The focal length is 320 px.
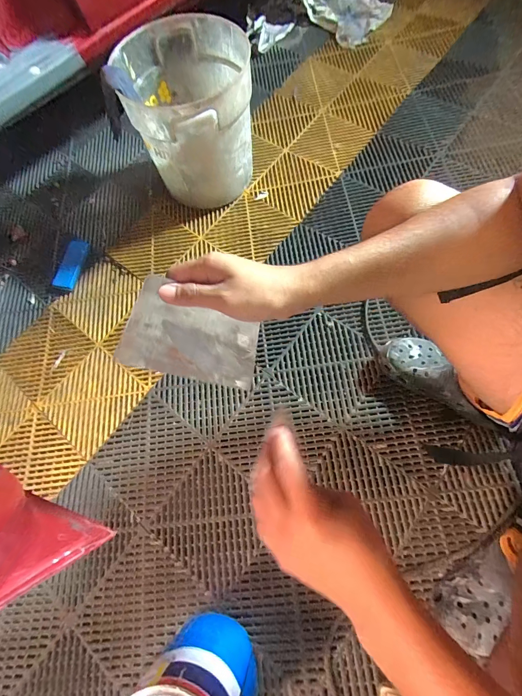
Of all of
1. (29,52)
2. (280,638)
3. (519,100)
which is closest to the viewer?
(280,638)

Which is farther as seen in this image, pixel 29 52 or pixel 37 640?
pixel 29 52

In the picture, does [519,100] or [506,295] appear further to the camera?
[519,100]

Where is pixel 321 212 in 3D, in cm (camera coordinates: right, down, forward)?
(16.3, -36.3, 84.6)

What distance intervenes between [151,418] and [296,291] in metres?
0.543

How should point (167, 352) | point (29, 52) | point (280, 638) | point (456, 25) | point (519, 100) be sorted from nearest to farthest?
point (167, 352), point (280, 638), point (29, 52), point (519, 100), point (456, 25)

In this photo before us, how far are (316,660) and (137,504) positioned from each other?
0.412 metres

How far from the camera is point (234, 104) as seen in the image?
0.645 meters

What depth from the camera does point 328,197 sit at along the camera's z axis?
854 millimetres

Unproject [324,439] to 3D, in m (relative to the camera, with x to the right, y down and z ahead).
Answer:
(0.130, 0.188, 0.652)

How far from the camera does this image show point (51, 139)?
93.7cm

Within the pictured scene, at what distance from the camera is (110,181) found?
92.1 centimetres

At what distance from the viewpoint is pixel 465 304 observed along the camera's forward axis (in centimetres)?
35.6

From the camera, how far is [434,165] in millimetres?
843

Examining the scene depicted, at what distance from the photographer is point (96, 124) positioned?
0.958m

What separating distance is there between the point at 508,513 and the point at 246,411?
514mm

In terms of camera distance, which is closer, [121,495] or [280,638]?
[280,638]

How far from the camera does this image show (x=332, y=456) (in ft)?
2.100

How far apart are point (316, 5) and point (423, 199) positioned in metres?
1.067

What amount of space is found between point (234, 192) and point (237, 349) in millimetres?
674

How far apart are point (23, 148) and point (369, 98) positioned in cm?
103.3

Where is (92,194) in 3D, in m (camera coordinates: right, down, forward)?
(-0.493, -0.451, 0.922)

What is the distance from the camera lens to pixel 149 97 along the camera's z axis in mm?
763
